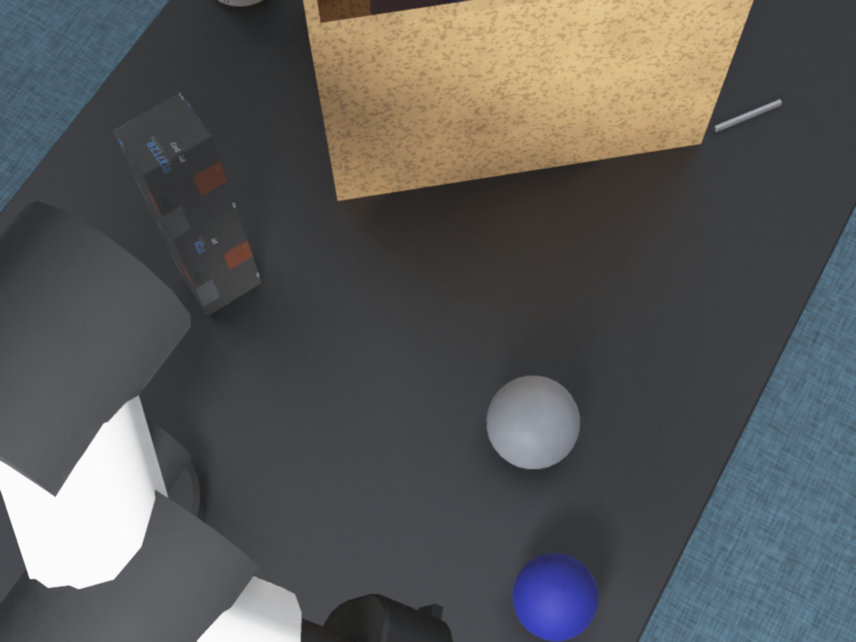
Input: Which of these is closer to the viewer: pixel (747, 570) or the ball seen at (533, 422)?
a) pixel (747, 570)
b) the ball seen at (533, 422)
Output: b
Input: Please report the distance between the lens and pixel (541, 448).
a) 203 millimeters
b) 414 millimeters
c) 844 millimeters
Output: c
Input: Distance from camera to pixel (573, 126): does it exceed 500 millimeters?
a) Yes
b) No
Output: a
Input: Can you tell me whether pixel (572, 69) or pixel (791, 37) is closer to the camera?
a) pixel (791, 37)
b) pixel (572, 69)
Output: b
